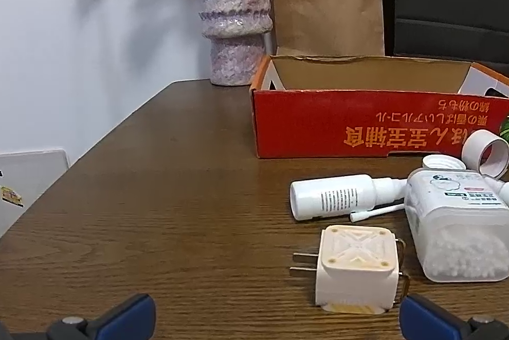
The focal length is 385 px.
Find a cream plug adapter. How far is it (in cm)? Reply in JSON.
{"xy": [356, 270], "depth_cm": 19.1}
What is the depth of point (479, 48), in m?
0.607
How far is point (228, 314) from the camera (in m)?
0.210
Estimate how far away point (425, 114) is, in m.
0.355
